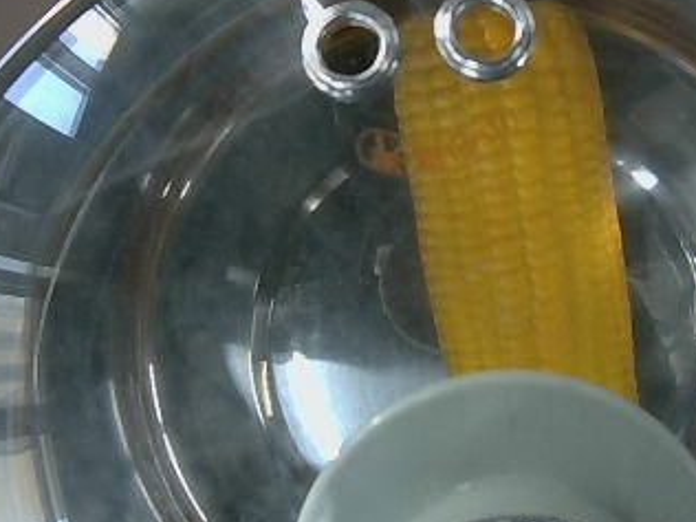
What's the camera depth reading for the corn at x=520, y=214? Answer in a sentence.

As far as I can tell, the corn at x=520, y=214 is 22.7 cm from the camera.

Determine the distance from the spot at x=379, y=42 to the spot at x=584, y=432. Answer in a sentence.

The real-world distance between the spot at x=379, y=42 and the spot at x=584, y=432 is approximately 9.9 cm.

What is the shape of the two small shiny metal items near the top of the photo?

Round rings

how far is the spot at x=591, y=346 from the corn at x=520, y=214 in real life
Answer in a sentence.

The real-world distance between the corn at x=520, y=214 and the spot at x=591, y=346 is approximately 3.6 cm.

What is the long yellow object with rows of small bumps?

It is an ear of corn.

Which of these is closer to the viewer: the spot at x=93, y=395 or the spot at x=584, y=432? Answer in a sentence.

Of the two, the spot at x=93, y=395 and the spot at x=584, y=432, the one nearest the camera is the spot at x=584, y=432.

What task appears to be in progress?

Handling food in a cooking vessel

